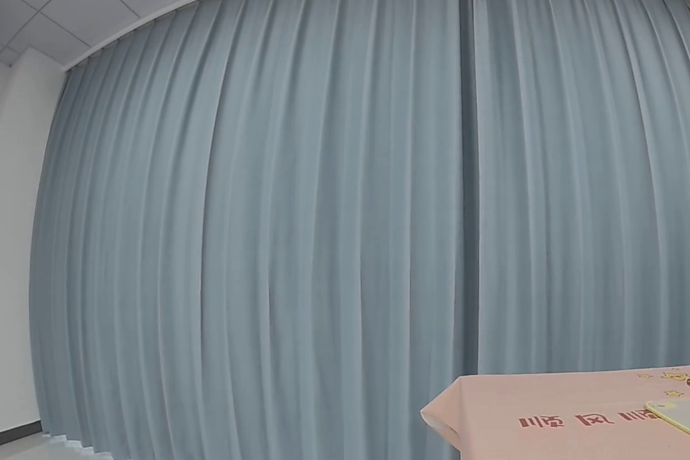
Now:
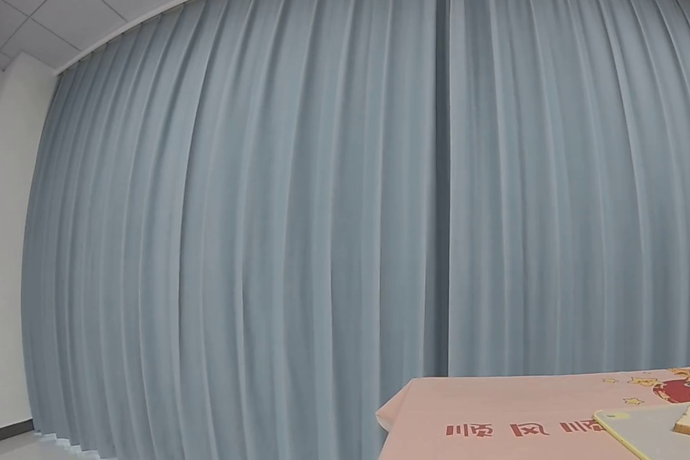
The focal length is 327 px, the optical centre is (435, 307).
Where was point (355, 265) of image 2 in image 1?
[383, 265]
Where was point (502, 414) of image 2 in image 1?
[566, 406]
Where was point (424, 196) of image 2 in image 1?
[453, 198]
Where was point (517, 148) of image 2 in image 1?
[542, 152]
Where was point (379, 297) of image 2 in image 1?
[409, 297]
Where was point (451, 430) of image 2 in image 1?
[525, 422]
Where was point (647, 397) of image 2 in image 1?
[684, 390]
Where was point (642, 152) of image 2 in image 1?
[659, 157]
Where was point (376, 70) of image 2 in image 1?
[402, 72]
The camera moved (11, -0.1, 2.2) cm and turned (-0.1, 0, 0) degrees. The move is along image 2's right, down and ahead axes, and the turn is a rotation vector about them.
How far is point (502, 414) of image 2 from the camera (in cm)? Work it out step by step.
Match in image 1: (566, 406)
Lens distortion: too large to triangulate
Depth by eye: about 50.0 cm
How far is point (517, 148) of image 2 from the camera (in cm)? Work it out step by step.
Match in image 1: (542, 152)
Lens distortion: too large to triangulate
Depth by eye: about 123.1 cm
